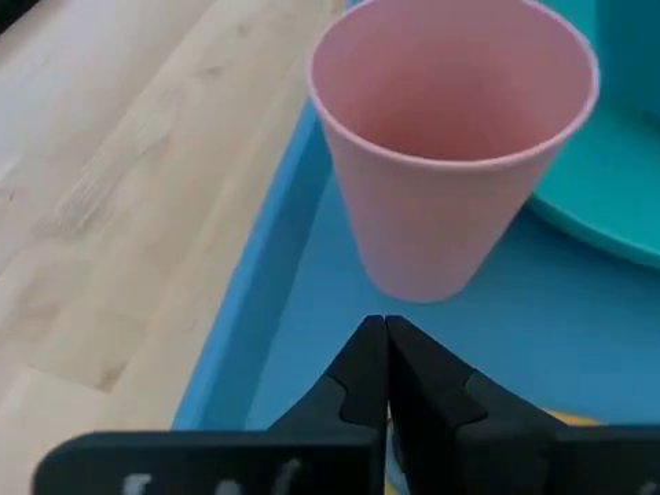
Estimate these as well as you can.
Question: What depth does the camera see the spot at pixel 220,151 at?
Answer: ~268 millimeters

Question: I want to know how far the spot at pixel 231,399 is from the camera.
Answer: ~182 millimeters

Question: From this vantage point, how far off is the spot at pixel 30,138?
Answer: ~292 millimeters

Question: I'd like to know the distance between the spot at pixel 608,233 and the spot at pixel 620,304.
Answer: ~41 millimeters

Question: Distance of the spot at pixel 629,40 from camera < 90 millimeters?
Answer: no

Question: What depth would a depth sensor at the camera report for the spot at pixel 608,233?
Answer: ~170 millimeters

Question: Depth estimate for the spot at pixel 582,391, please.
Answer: ~173 millimeters

